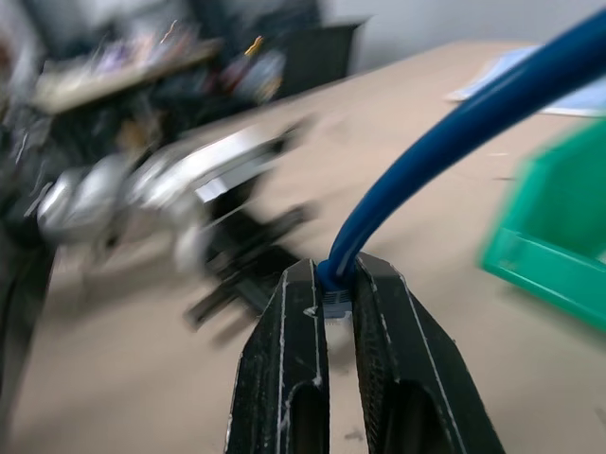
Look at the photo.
Input: Need depth of the spot at [352, 278] from the camera. Measure in mm.
Output: 87 millimeters
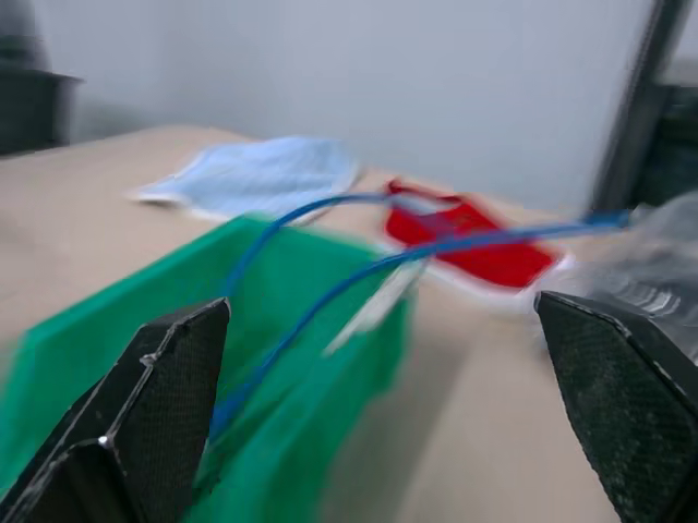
Input: Need depth of the spot at [247, 163] from the camera. Measure in mm.
Output: 510 millimeters
